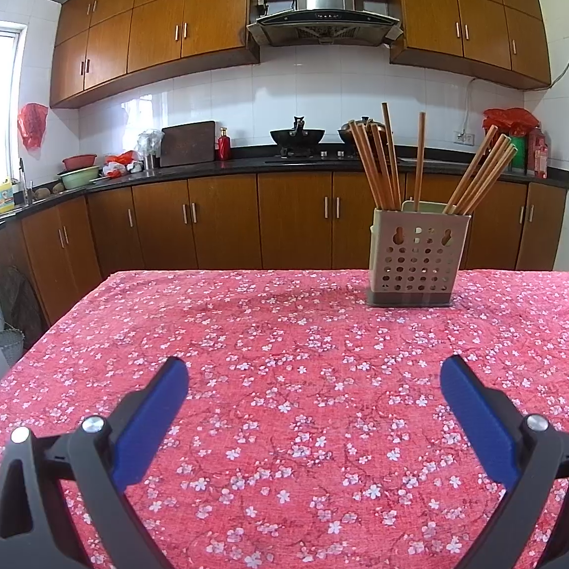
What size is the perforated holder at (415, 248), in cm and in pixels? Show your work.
Actual size ≈ 15.4 cm
Edges: (416, 306), (422, 201)
Size in the image = √((422 − 416)² + (306 − 201)²) = 105 px
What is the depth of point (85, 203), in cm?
148.6
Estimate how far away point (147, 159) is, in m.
1.842
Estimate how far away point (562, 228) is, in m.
1.523
